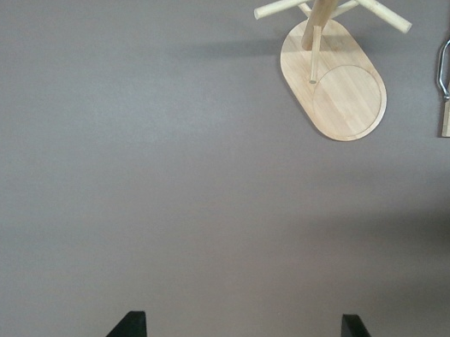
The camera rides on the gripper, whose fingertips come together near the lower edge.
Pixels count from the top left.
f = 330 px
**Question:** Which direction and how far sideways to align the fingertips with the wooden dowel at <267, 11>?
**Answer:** 12 millimetres right

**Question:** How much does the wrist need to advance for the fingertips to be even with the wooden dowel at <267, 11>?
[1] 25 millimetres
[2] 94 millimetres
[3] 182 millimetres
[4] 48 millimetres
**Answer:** [3]

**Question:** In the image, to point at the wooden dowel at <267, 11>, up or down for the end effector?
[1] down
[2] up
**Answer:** [2]

